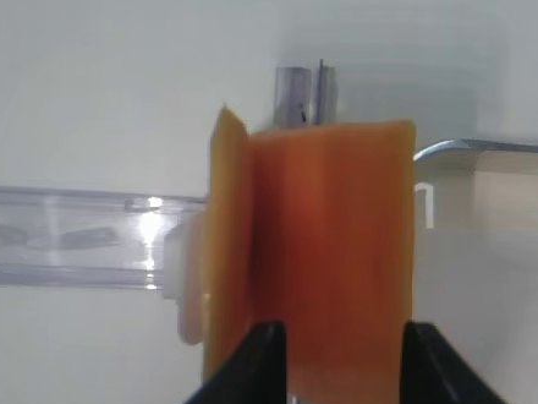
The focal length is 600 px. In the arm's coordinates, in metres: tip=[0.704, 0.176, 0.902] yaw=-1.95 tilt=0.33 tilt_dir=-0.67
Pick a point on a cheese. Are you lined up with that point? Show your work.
Cheese: at (338, 260)
Going straight down, the gripper lands at: (328, 302)
Gap right in the image: about 0.003 m
Gap up in the image: about 0.011 m
Image right, in the arm's axes = (cos(yaw), sin(yaw)) = (cos(-1.95), sin(-1.95)) = (-0.370, -0.929)
Image up, in the arm's axes = (-sin(yaw), cos(yaw)) = (0.929, -0.370)
Move = gap right * image right + gap up * image up = 0.003 * (-0.370, -0.929) + 0.011 * (0.929, -0.370) = (0.009, -0.007) m
Target = tip + move = (0.704, 0.176) + (0.009, -0.007) = (0.713, 0.169) m
Length of the move = sqrt(0.009^2 + (-0.007)^2) = 0.011 m
Lined up (within 0.02 m)? 0.011 < 0.02, so yes
